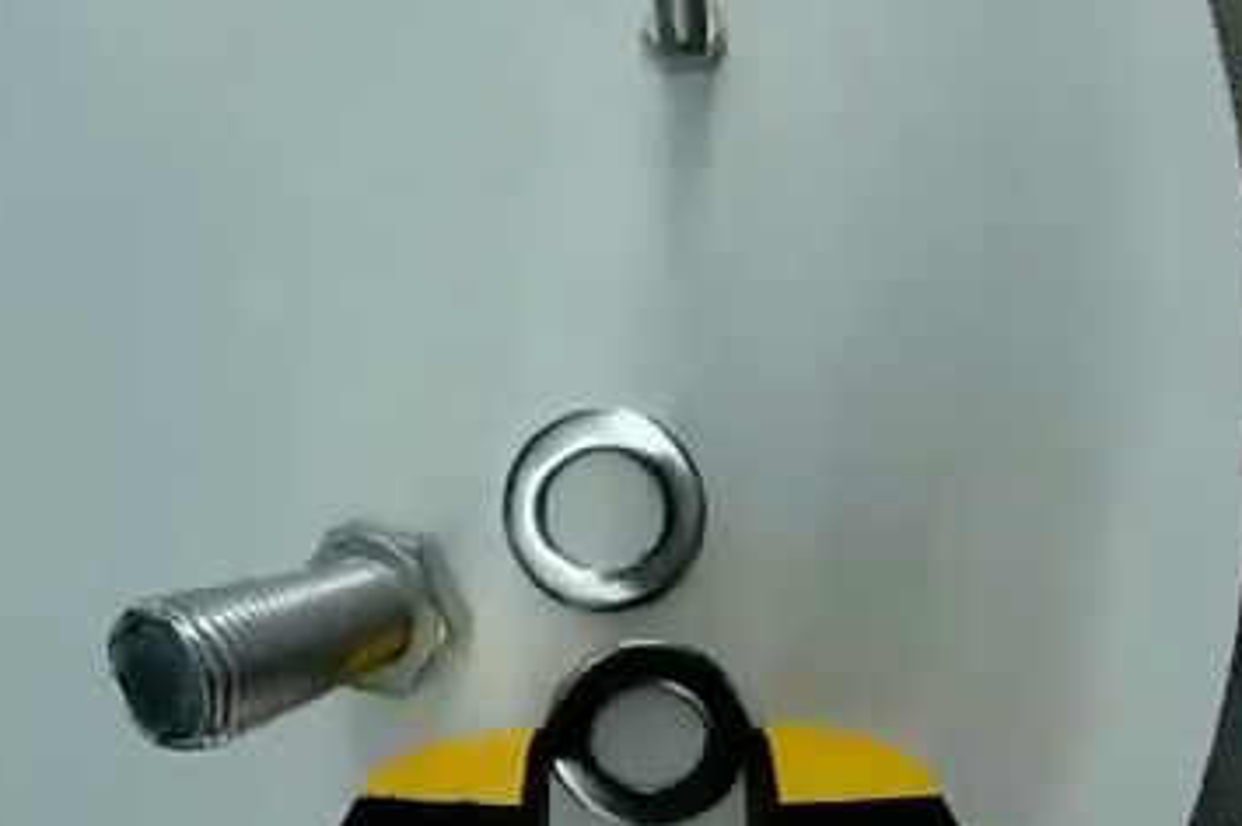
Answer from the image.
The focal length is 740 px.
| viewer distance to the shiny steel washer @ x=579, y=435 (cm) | 13 |
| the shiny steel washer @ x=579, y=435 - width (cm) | 4 |
